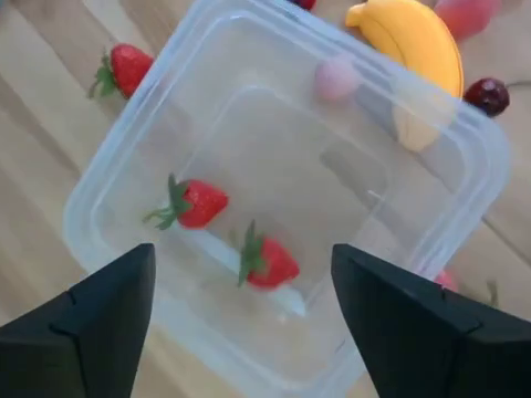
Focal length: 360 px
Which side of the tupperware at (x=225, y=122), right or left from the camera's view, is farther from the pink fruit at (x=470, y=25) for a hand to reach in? left
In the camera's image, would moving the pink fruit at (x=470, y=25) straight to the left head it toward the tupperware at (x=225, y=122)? yes
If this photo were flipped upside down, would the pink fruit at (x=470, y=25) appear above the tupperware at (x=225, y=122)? no
